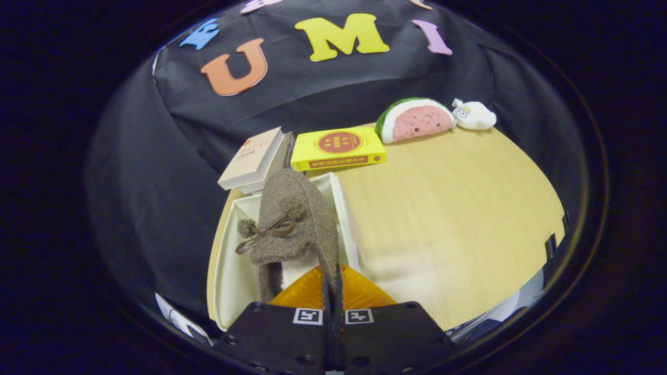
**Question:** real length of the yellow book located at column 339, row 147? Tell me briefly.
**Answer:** close to 26.3 cm

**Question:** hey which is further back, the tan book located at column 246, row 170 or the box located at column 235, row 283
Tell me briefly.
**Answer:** The tan book is the more distant one.

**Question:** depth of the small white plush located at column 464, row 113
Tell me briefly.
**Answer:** The small white plush located at column 464, row 113 sits about 43.5 cm away.

